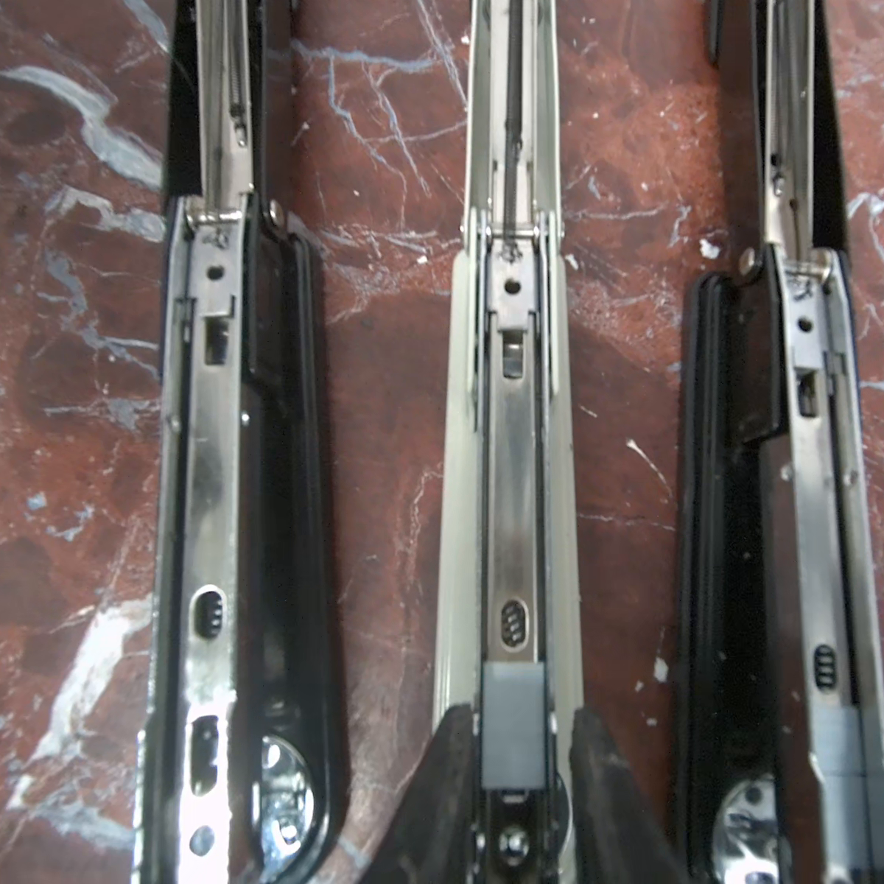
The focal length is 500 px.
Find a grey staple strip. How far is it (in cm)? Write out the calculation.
Pixel: (512, 742)
Edge pixels: (482, 726), (546, 726)
Size in pixels = 546 − 482 = 64 px
Actual size ≈ 1.1 cm
Depth = focal length × actual size ÷ size in pixels = 500 × 1.1 ÷ 64 = 8.6 cm
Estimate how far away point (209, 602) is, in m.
0.10
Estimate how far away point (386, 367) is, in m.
0.14
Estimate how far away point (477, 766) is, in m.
0.09
